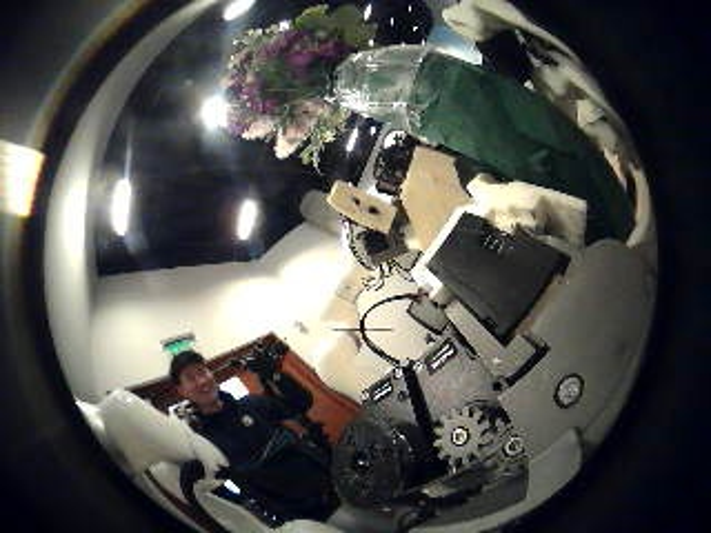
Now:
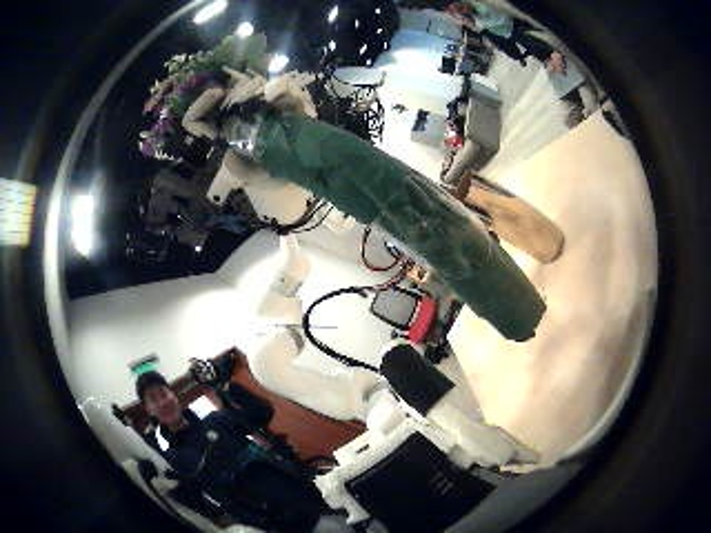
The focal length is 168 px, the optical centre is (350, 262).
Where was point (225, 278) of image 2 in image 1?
[267, 267]
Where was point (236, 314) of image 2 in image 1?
[277, 301]
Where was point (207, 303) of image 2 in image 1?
[250, 289]
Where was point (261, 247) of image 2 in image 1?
[304, 240]
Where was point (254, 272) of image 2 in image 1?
[297, 263]
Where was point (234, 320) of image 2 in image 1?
[274, 307]
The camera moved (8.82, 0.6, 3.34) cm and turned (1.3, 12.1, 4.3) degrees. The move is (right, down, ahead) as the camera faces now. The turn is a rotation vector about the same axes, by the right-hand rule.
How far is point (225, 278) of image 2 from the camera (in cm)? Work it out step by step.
Same point in image 1: (267, 267)
Lens distortion: too large to triangulate
Estimated depth ≈ 234.0 cm
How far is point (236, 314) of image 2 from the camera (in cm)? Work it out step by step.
Same point in image 1: (277, 301)
Lens distortion: too large to triangulate
Estimated depth ≈ 191.8 cm
